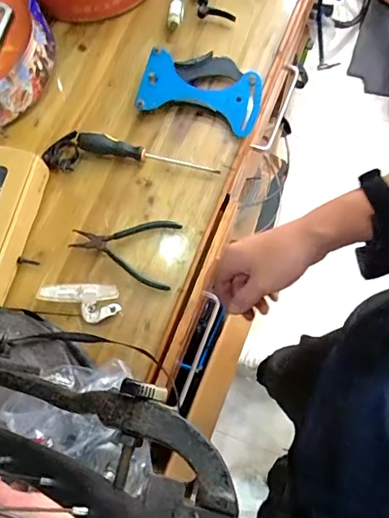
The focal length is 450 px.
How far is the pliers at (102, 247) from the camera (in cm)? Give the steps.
Edges: (68, 246), (183, 227)
True span across the line of sight ≈ 16.8 cm
Span in pixels = √((183 - 68)² + (246 - 227)²) = 117 px
Depth = focal length · true span / span in pixels = 450 · 16.8 / 117 = 64.6 cm
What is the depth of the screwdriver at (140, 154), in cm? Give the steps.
Edges: (77, 146), (220, 170)
True span across the line of sight ≈ 22.3 cm
Span in pixels = √((220 - 77)² + (170 - 146)²) = 145 px
Depth = focal length · true span / span in pixels = 450 · 22.3 / 145 = 69.2 cm
